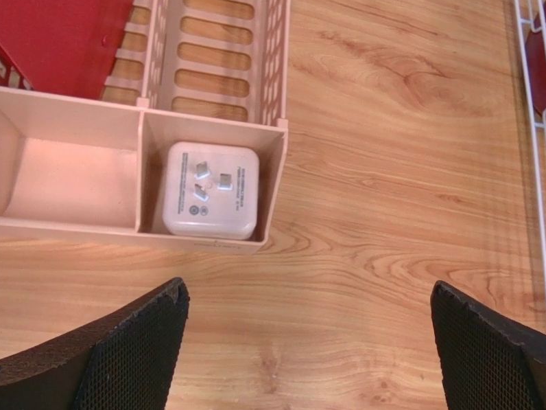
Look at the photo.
[INFO] lateral move to align with the pink organiser near (51,170): 16.6 centimeters to the left.
[INFO] left/right shift for the white cube near (210,188): 6.2 centimeters to the left.
[INFO] end effector to the pink organiser near (51,170) axial: 13.1 centimeters.
[INFO] axial distance tip to the white cube near (210,188): 11.6 centimeters.
